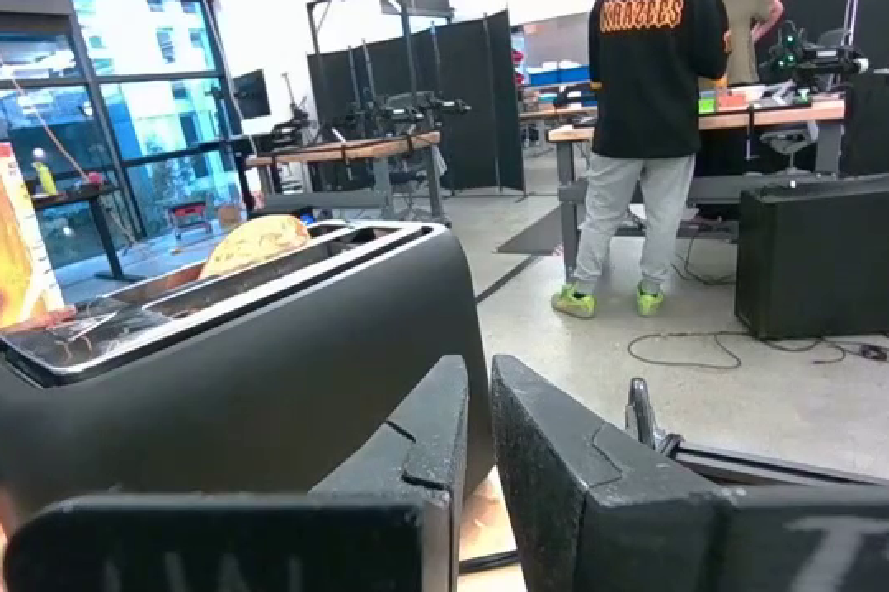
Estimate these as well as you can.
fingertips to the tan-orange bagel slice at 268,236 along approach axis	0.198 m
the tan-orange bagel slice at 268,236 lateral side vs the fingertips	left
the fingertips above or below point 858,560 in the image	above
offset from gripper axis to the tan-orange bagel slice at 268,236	left: 0.104 m; down: 0.020 m
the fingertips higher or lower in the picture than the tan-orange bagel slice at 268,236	lower
